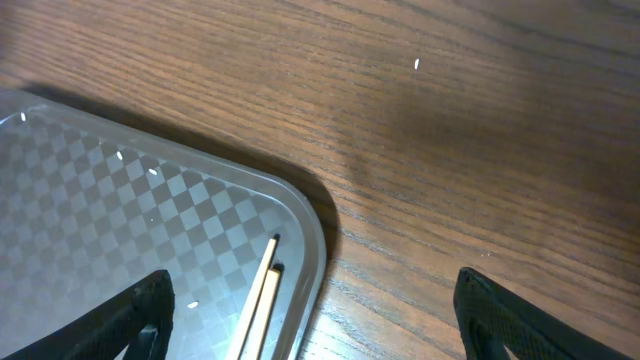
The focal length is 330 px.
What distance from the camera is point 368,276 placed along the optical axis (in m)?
0.195

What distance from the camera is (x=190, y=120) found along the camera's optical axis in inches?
8.97

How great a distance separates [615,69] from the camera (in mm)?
184

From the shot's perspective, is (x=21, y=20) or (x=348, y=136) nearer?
(x=348, y=136)

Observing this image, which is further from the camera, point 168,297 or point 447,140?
point 447,140

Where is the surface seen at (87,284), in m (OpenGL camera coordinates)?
(-0.160, -0.074, -0.224)

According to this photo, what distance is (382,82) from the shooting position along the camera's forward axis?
8.14 inches

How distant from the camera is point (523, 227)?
0.183 meters

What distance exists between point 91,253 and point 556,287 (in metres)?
0.295

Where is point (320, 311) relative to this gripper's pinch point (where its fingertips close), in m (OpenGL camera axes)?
(0.002, -0.046, -0.102)

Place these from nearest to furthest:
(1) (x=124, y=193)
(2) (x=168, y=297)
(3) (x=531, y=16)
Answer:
1. (2) (x=168, y=297)
2. (3) (x=531, y=16)
3. (1) (x=124, y=193)

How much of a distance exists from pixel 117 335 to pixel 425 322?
0.167m

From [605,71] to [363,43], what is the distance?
14.1 centimetres

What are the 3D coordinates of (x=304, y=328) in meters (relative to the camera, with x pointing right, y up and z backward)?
(-0.008, -0.090, -0.194)

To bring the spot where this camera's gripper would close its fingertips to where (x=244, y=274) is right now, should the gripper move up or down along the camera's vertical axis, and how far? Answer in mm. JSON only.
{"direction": "down", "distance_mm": 26}

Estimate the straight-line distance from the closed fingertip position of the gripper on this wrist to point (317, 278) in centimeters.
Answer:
10.0

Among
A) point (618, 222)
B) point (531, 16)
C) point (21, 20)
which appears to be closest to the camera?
point (618, 222)

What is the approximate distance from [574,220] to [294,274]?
163 mm

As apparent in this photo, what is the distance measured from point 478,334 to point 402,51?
0.178 metres

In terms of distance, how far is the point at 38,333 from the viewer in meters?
0.227

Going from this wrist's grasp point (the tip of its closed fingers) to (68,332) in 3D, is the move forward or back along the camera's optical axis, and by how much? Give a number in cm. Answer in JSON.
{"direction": "back", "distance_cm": 3.6}

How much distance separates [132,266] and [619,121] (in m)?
0.312

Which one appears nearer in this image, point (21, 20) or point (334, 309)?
point (334, 309)

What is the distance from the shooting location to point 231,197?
212 mm

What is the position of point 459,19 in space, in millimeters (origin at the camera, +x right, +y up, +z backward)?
(90, 100, -203)

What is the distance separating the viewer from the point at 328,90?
213mm

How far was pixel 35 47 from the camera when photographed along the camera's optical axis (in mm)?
259
